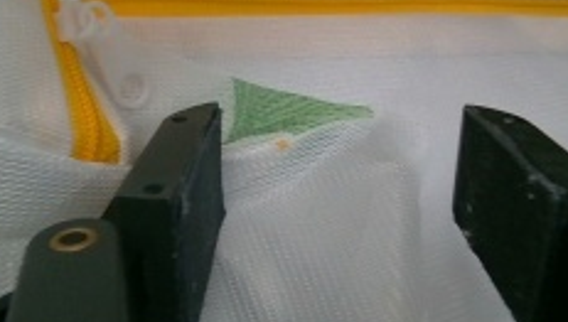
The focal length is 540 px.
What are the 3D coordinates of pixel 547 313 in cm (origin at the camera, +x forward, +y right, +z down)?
(7.8, 3.8, 2.2)

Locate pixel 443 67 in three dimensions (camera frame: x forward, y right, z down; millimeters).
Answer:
(171, 51, -30)

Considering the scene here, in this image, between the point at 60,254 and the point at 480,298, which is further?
the point at 480,298

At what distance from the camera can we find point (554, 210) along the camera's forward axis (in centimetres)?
7.3

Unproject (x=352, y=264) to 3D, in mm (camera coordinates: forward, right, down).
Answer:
(106, 14, 20)

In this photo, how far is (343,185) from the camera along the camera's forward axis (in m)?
0.116

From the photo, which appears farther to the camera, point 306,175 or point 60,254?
point 306,175

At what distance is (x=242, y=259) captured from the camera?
102 millimetres

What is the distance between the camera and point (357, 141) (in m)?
0.121

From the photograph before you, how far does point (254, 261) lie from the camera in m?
0.102

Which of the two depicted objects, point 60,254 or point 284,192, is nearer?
point 60,254

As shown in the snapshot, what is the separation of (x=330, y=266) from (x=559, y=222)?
4.4 centimetres

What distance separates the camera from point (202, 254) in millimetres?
89

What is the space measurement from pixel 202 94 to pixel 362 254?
59mm

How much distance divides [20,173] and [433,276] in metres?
0.094

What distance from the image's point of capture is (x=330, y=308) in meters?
0.101

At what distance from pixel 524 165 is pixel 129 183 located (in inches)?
2.35

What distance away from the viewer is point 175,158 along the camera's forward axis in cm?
8.6

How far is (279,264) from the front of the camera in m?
0.102
